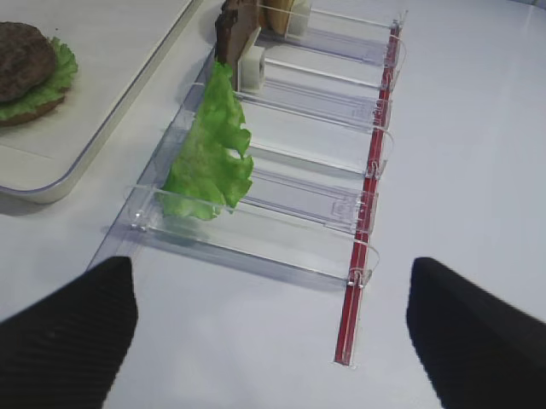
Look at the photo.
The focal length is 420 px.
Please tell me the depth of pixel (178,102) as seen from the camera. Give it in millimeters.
396

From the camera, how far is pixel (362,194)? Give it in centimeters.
35.0

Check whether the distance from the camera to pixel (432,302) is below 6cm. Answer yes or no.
no

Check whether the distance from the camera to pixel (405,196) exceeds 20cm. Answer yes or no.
yes

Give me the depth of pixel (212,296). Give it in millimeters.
289

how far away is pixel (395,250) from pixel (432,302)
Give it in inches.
8.9

